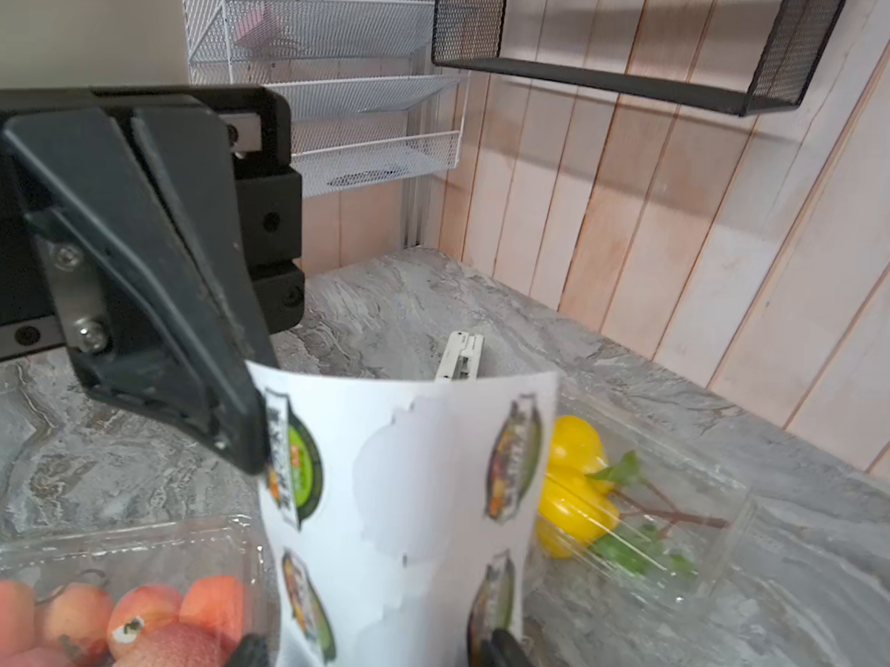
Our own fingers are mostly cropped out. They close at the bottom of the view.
[request] What's the distance from the claw tips to the apple box near (x=66, y=633) (centimeters)?
[reply] About 24.9 cm from the apple box near (x=66, y=633).
